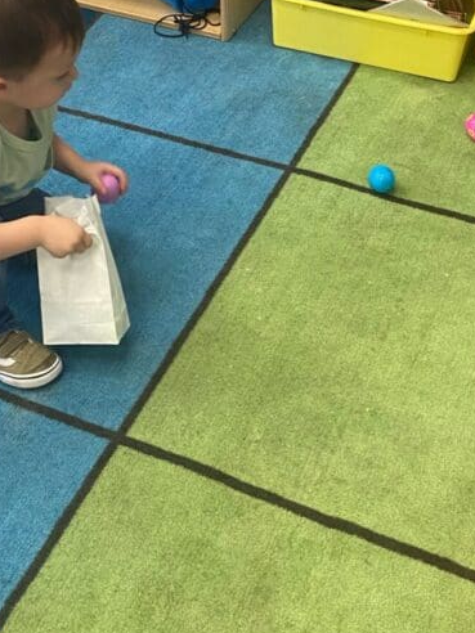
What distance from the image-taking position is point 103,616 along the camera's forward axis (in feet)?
4.40

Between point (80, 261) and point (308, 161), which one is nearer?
point (80, 261)

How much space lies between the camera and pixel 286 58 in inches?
89.2

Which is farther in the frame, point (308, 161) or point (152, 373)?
point (308, 161)

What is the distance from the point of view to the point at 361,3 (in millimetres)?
2143

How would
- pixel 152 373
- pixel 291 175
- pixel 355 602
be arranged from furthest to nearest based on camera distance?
pixel 291 175
pixel 152 373
pixel 355 602

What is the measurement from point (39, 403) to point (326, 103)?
3.08ft

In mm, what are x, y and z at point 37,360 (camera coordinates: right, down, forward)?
(-308, 67, 1596)

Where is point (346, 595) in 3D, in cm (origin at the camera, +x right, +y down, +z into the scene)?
(14, 35, 136)

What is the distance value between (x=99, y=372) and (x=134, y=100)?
756 millimetres

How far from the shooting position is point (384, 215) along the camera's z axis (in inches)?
74.1

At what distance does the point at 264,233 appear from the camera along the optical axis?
1.85 metres

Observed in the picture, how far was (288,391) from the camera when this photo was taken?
5.21 ft

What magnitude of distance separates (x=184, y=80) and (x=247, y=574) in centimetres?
119

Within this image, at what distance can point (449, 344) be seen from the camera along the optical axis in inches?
65.3

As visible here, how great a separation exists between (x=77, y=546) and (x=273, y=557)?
0.85 feet

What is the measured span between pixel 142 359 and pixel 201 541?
34cm

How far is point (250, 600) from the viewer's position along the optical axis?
1.36 meters

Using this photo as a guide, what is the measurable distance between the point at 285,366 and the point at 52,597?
498 mm

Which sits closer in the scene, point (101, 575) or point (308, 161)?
point (101, 575)

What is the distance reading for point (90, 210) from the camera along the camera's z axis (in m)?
1.55

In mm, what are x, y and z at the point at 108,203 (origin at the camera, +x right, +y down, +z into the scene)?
(-225, -196, 1785)

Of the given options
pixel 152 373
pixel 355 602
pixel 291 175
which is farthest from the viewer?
pixel 291 175
